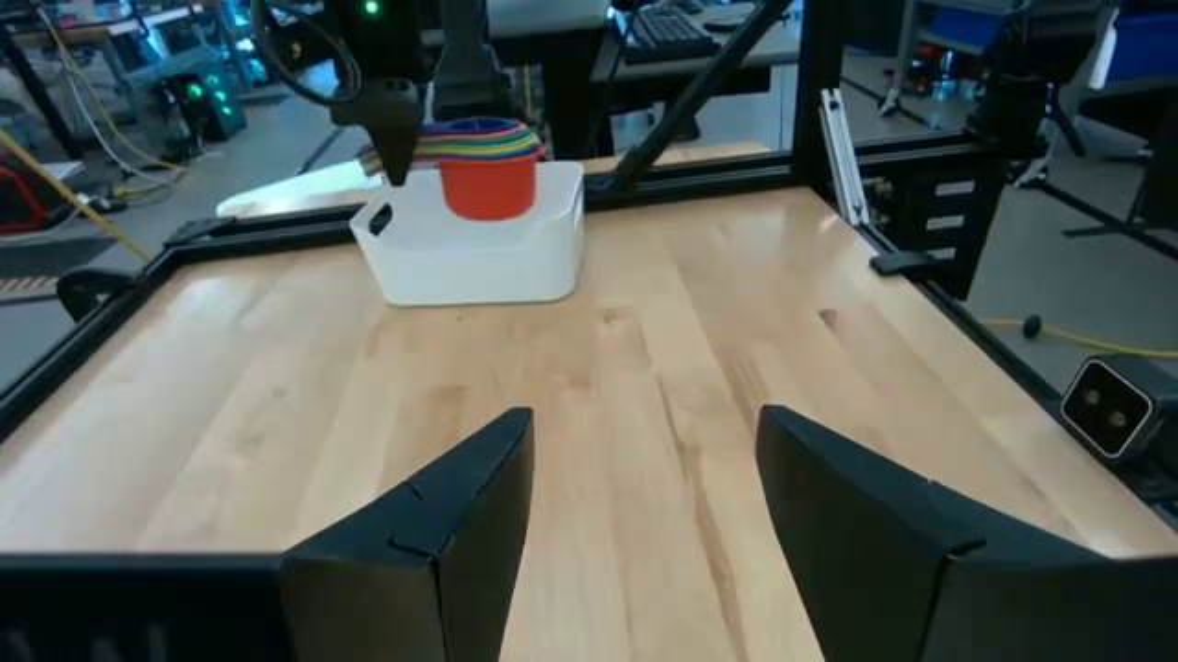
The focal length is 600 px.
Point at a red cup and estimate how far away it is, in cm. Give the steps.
Position in the image: (488, 186)
Edge pixels: (443, 192), (535, 186)
Apparent span = sqrt((535 - 443)**2 + (192 - 186)**2) = 92 px
True span ~ 7.7 cm
Distance from the camera = focal length * true span / apparent span = 600 * 7.7 / 92 = 50.2 cm
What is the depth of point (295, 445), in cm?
40.7
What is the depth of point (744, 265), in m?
0.548
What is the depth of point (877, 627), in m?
0.070
